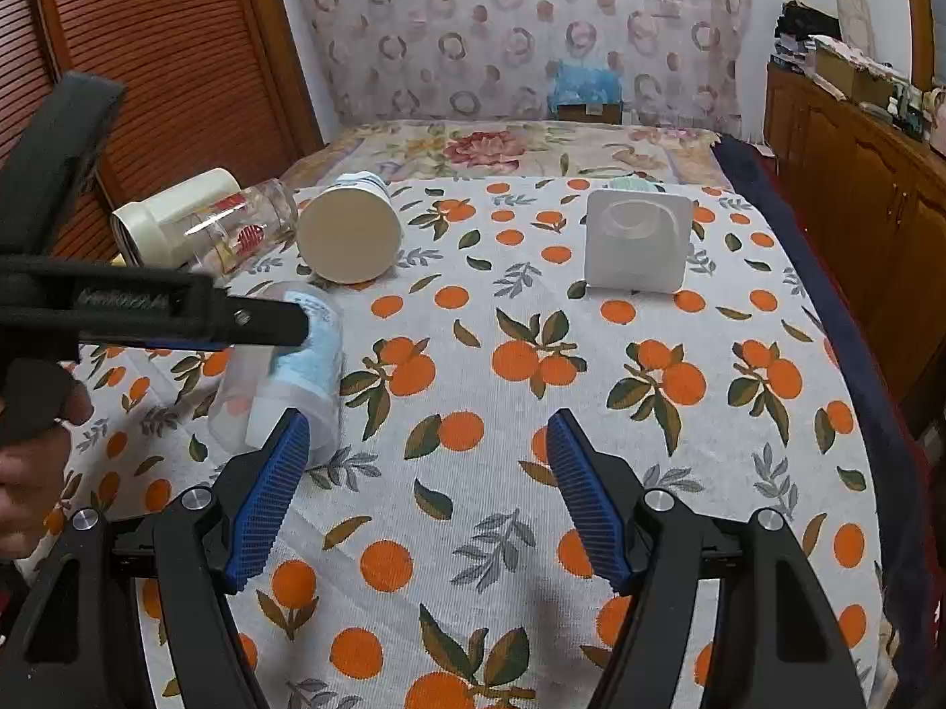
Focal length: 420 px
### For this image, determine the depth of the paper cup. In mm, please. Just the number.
268

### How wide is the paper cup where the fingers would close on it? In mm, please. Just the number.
71

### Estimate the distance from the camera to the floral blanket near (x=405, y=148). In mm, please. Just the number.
1275

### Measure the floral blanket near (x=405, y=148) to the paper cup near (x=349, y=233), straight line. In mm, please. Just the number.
1115

